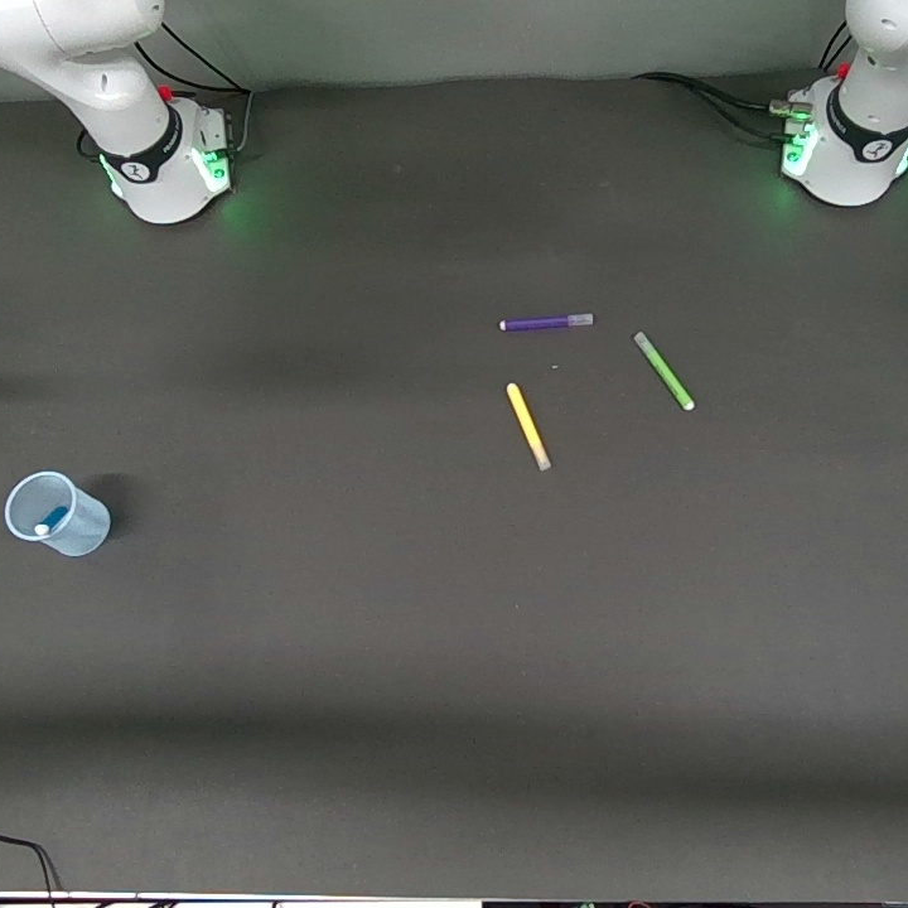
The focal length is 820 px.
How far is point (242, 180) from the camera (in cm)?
128.9
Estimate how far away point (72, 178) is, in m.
1.306
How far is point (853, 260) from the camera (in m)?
1.193
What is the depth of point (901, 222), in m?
1.212
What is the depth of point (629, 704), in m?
0.994
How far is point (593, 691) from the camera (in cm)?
100.1
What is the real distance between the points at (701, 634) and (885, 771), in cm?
25.1
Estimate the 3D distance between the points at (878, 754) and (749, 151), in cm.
87.2
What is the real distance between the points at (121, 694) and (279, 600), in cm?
21.8
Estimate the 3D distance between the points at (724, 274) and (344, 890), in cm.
94.8
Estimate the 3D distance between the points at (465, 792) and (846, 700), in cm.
46.6
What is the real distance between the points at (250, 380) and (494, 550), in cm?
42.8
